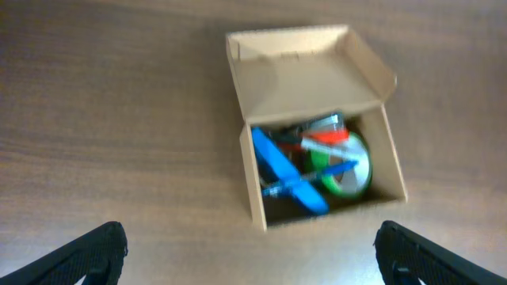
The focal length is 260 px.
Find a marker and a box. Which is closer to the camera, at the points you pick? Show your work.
Marker: pixel (277, 188), depth ≈ 32.7 cm
Box: pixel (310, 72), depth ≈ 38.5 cm
Compare the depths: 32.7 < 38.5
Closer to the camera: marker
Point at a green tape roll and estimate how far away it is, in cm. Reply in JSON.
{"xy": [349, 188], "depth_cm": 36.5}
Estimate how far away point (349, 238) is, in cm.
41.4
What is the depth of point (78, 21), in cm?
42.1
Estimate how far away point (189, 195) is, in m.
0.395
